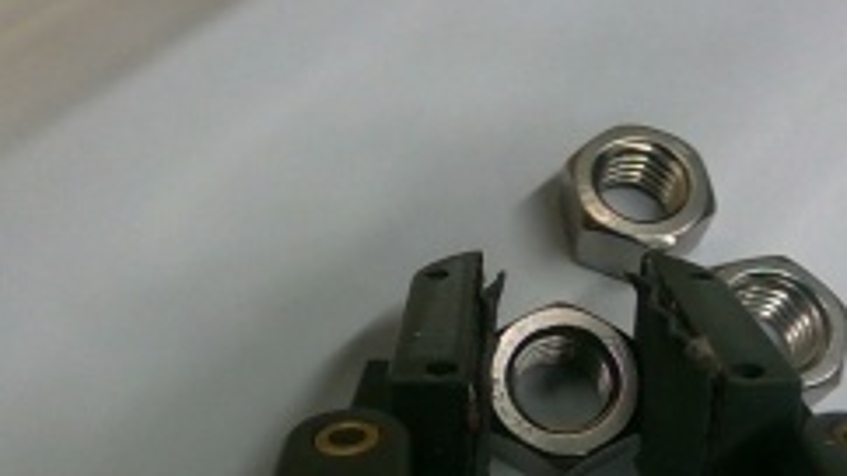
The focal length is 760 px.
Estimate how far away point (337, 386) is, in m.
0.111
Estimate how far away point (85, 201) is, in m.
0.122
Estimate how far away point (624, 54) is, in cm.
14.0
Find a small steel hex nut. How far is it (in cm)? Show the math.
Position in the image: (635, 159)
Opposite edges: (568, 223), (701, 168)
Size in pixels = √((701 - 568)² + (223 - 168)²) = 144 px
Real size ≈ 2.2 cm
Depth = focal length × real size / size in pixels = 760 × 2.2 / 144 = 11.6 cm
